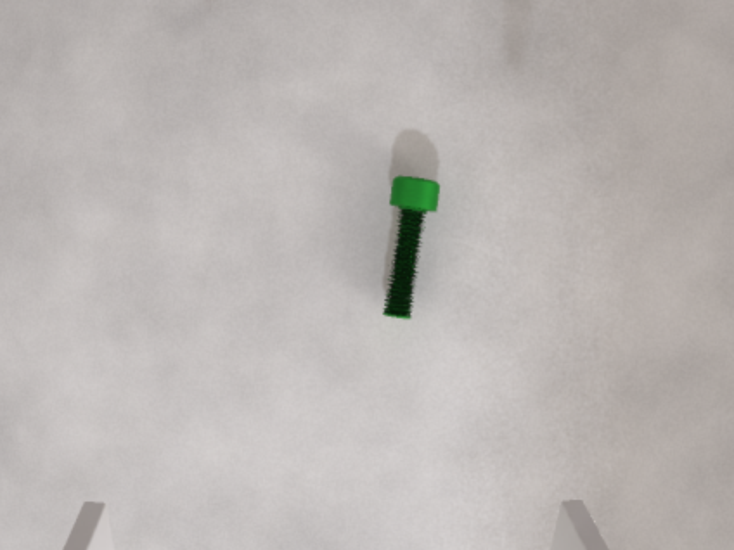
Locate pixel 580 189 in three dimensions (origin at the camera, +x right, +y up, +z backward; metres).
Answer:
(0.057, 0.022, -0.186)

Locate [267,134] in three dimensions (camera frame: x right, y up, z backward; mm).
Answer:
(-27, 39, -198)

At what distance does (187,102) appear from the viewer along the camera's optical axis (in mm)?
201

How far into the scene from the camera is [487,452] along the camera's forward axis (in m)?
0.191

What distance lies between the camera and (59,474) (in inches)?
8.26

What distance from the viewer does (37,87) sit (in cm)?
20.8

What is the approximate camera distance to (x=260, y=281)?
19.9cm

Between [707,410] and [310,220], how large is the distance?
121 millimetres

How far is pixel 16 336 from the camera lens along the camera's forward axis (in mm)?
211

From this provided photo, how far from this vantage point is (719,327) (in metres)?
0.182

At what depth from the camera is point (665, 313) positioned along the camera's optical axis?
0.184 m
